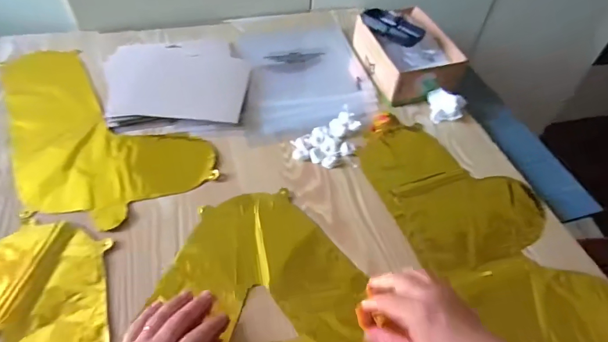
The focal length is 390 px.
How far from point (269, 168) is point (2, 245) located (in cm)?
35.4

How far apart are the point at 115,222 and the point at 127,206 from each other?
2.7 centimetres

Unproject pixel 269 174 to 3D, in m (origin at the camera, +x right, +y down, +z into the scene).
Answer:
(-0.048, 0.005, 0.542)

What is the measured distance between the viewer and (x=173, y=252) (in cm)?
46.7

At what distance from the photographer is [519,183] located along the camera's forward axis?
0.552 metres

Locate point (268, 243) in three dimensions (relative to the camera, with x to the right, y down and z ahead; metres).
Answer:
(-0.043, 0.090, 0.475)

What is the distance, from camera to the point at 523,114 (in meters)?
1.196

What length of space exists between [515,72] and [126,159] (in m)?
1.102

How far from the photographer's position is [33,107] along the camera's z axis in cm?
59.1

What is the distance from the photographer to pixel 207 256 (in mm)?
463

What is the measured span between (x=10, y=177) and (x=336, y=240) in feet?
1.481

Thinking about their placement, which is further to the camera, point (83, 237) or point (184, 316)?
point (83, 237)

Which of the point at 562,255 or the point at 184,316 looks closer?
the point at 184,316

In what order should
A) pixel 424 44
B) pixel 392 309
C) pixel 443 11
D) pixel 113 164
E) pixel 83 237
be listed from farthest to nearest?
pixel 443 11, pixel 424 44, pixel 113 164, pixel 83 237, pixel 392 309

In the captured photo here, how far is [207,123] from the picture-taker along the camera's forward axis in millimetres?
599

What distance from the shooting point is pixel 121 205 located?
1.648 ft

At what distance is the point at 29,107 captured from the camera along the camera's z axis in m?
0.589

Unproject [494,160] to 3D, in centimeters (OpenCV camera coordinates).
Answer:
(28.7, -1.5, 58.5)

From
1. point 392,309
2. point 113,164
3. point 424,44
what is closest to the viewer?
point 392,309

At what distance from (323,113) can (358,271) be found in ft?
0.910

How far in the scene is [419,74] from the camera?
0.648 metres

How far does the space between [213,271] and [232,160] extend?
16.8 centimetres

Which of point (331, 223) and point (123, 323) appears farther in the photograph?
point (331, 223)
